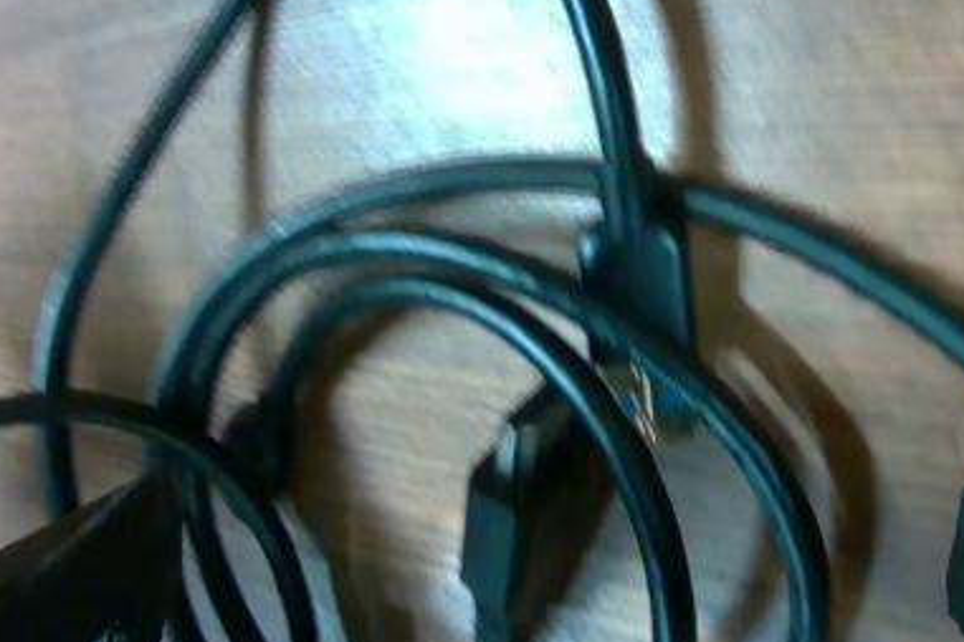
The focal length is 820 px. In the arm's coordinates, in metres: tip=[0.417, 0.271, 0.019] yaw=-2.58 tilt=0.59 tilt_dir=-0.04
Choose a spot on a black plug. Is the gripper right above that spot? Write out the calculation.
Black plug: pixel (540, 481)
Where the gripper would land: (647, 466)
Error right in the image ~ -0.016 m
Error up in the image ~ -0.004 m
Image right, in the arm's axes = (cos(yaw), sin(yaw)) = (cos(-2.58), sin(-2.58)) = (-0.846, -0.533)
Image up, in the arm's axes = (-sin(yaw), cos(yaw)) = (0.533, -0.846)
Move = error right * image right + error up * image up = -0.016 * (-0.846, -0.533) + (-0.004) * (0.533, -0.846) = (0.011, 0.012) m
Target = tip + move = (0.417, 0.271) + (0.011, 0.012) = (0.428, 0.283) m
Distance to move = sqrt(0.011**2 + 0.012**2) = 0.016 m
Lined up (within 0.02 m)? 0.016 < 0.02, so yes
